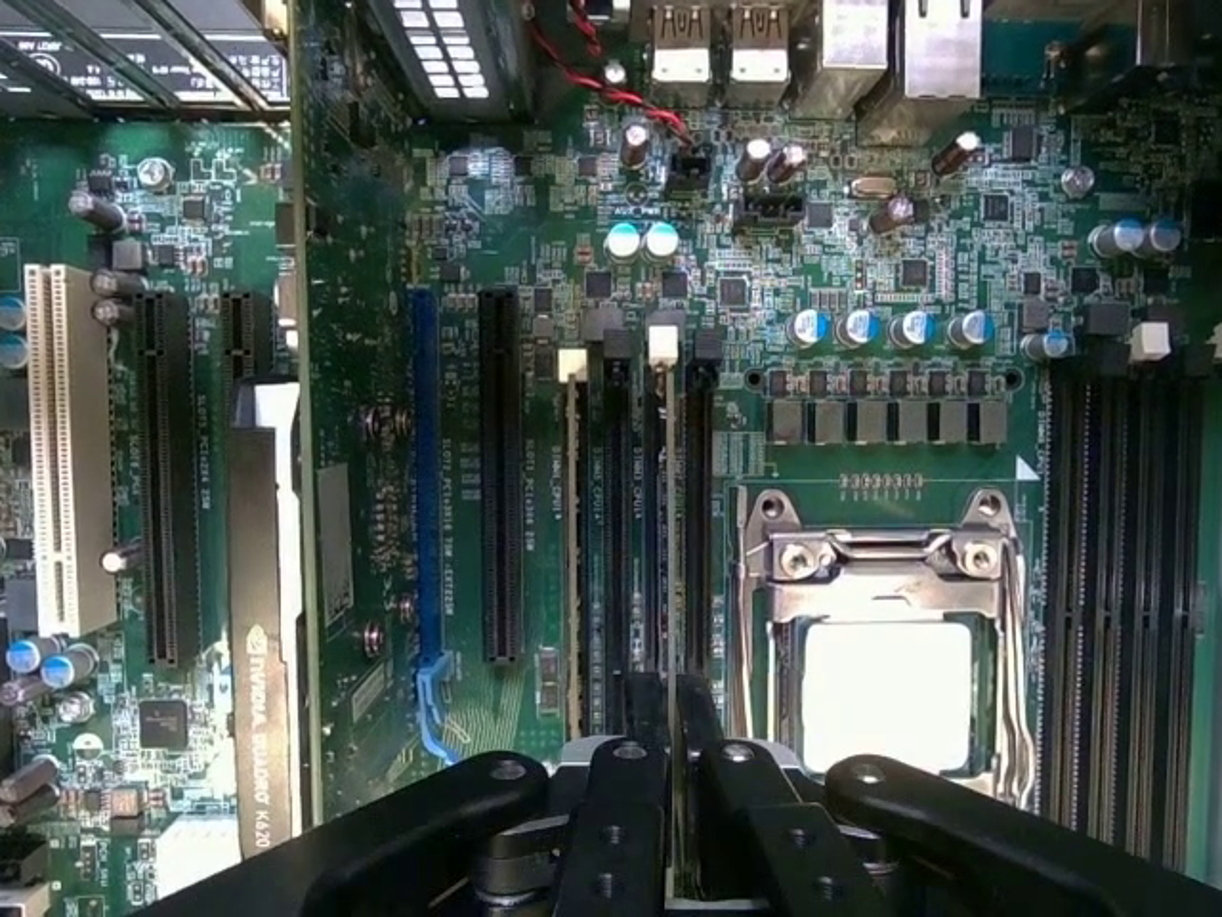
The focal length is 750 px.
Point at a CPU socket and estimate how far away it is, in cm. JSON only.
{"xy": [881, 671], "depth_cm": 18.6}
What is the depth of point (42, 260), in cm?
18.2
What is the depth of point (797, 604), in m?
0.19
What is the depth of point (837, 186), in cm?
18.6
